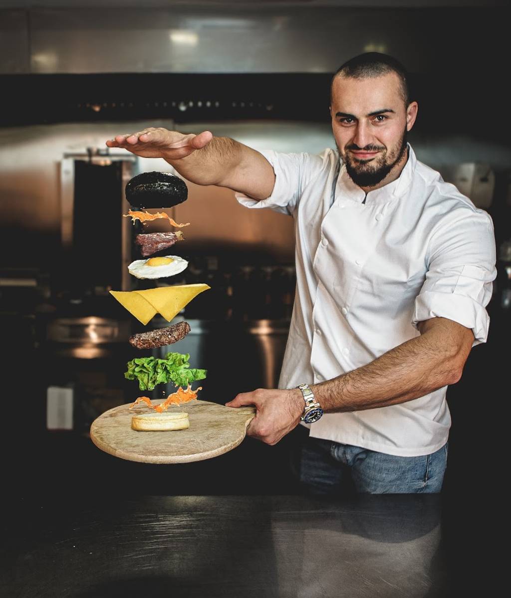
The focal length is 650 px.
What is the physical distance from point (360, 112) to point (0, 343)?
2.84 meters

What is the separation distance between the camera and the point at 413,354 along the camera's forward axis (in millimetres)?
1616

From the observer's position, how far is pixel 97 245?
4133mm

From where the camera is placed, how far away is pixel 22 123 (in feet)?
14.0

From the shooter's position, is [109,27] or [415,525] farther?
[109,27]

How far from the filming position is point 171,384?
322 cm

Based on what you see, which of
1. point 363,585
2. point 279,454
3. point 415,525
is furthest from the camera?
point 279,454

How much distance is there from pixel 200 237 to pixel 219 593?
329 cm

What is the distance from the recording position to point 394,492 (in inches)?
76.1

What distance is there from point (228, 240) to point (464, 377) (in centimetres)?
173

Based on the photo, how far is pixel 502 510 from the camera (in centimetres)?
159

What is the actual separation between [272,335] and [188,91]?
1.54 meters

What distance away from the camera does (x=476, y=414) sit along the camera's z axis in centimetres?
359

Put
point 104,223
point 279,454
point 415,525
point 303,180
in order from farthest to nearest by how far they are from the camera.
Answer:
point 104,223 > point 279,454 > point 303,180 > point 415,525

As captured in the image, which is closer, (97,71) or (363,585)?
(363,585)

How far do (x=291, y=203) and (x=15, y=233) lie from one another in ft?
9.12

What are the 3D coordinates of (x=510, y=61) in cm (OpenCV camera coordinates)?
(152, -142, 385)

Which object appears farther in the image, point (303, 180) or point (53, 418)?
point (53, 418)

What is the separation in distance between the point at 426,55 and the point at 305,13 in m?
0.76

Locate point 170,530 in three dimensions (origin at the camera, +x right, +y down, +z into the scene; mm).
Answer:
(-186, 507, 1414)

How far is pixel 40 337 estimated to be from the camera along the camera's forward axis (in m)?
3.89

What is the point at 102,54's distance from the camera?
3883 mm

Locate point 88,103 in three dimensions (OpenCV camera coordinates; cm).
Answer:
(-101, -118, 391)
